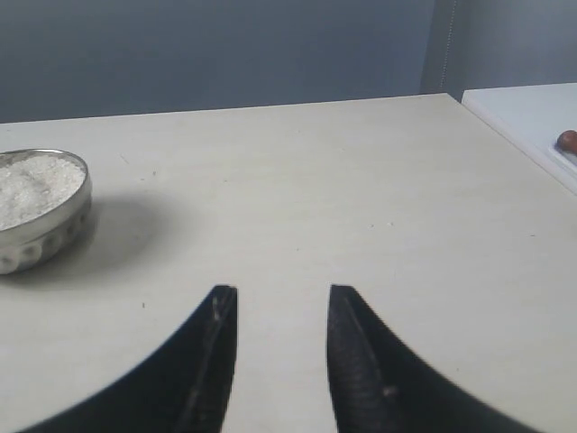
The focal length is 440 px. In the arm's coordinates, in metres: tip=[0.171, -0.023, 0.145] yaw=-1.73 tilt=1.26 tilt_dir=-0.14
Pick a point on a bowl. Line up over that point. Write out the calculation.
Bowl: pixel (31, 243)
Spot straight below the gripper: below the image
Offset right in the image ≈ -0.202 m
Offset up in the image ≈ 0.178 m
Image right, in the arm's axes = (cos(yaw), sin(yaw)) = (cos(-1.73), sin(-1.73)) = (-0.159, -0.987)
Image up, in the arm's axes = (-sin(yaw), cos(yaw)) = (0.987, -0.159)
Move = offset right × image right + offset up × image up = -0.202 × (-0.159, -0.987) + 0.178 × (0.987, -0.159) = (0.208, 0.171) m
New position = tip + move = (0.171, -0.023) + (0.208, 0.171) = (0.379, 0.148) m
Length of the move = √(0.208² + 0.171²) = 0.269 m
Lined up before moving (within 0.02 m)? 0.269 ≥ 0.02, so no
